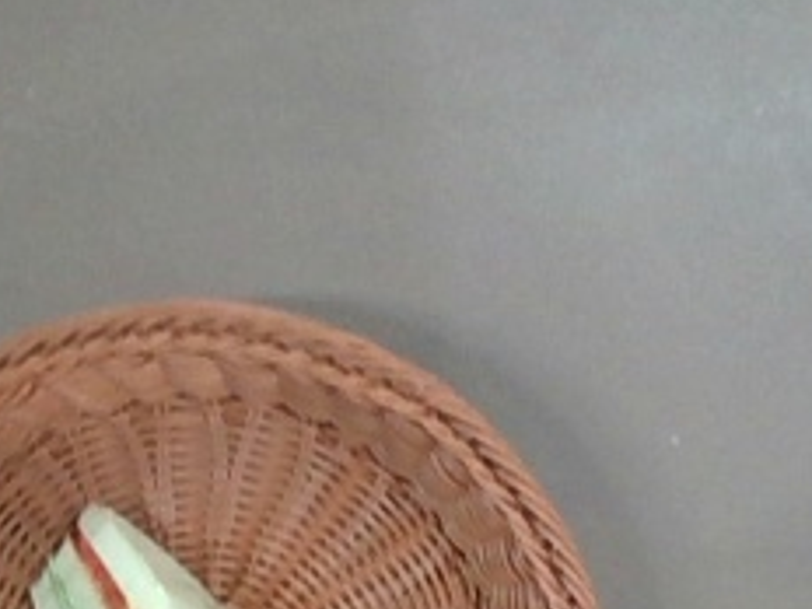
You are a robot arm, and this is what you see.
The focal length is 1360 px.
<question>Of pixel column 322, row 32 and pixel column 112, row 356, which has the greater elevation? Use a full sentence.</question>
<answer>The one that's higher is pixel column 112, row 356.</answer>
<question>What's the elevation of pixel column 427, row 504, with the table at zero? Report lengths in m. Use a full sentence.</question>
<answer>Measured up from the table, pixel column 427, row 504 is at 0.026 metres.</answer>
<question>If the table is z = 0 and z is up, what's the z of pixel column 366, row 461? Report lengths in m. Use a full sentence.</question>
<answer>Measured up from the table, pixel column 366, row 461 is at 0.023 metres.</answer>
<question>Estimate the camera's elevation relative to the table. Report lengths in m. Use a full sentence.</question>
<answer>The lens's height over the table is 0.507 metres.</answer>
